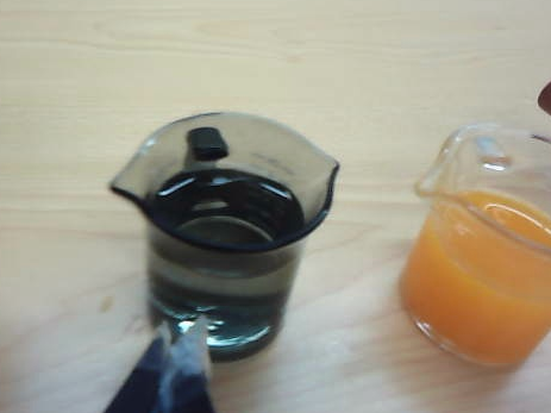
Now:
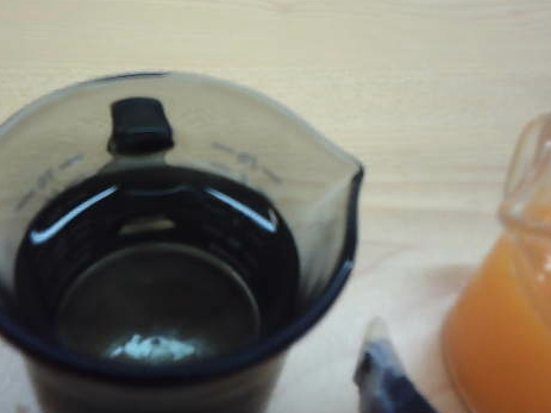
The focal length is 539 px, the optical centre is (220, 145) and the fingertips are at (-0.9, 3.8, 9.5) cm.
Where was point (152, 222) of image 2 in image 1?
[213, 202]
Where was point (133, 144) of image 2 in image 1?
[206, 154]
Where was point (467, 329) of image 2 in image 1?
[411, 272]
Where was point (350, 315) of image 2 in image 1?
[339, 268]
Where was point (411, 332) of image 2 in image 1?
[378, 278]
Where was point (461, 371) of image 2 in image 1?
[410, 300]
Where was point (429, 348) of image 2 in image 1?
[390, 287]
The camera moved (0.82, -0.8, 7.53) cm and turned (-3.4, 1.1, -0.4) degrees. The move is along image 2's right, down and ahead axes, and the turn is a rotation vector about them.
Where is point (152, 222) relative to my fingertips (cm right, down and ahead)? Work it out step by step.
Same point in image 1: (213, 202)
Lens distortion: small
Corrected for the turn = (213, 202) rotated by (3.4, -1.1, 0.4) degrees = (202, 170)
Shift in y = 170 - 222 = -52 px
Pixels from centre = 170 - 145 = 25 px
Depth = (focal length × move down - pixels from centre × move ahead) / shift = (539 × (-0.8) - 25 × 7.53) / (-52) = (-431.2 - 188.25) / (-52) = -619.45 / (-52) = 11.9 cm
Right of the camera = (x - centre x) × depth / focal length = (152 - 220) × 11.9 / 539 = -1.5 cm
Down from the camera = (y - centre y) × depth / focal length = (222 - 145) × 11.9 / 539 = 1.7 cm
From the fingertips = (right, down, depth) - fingertips = (-1.5, 1.7, 11.9) - (-0.9, 3.8, 9.5) = (-0.6, -2.1, 2.4) cm
Is that point where the fingertips would close? no
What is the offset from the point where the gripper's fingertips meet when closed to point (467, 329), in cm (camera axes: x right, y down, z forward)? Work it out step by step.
Same point in image 1: (411, 272)
Lens distortion: small
Corrected for the turn = (411, 272) rotated by (3.4, -1.1, 0.4) degrees = (396, 239)
Shift in y = 239 - 329 = -90 px
Pixels from centre = 239 - 145 = 94 px
Depth = (focal length × move down - pixels from centre × move ahead) / shift = (539 × (-0.8) - 94 × 7.53) / (-90) = (-431.2 - 707.82) / (-90) = -1139.02 / (-90) = 12.7 cm
Right of the camera = (x - centre x) × depth / focal length = (467 - 220) × 12.7 / 539 = 5.8 cm
Down from the camera = (y - centre y) × depth / focal length = (329 - 145) × 12.7 / 539 = 4.3 cm
From the fingertips = (right, down, depth) - fingertips = (5.8, 4.3, 12.7) - (-0.9, 3.8, 9.5) = (6.7, 0.5, 3.2) cm
Is that point where the fingertips would close? no
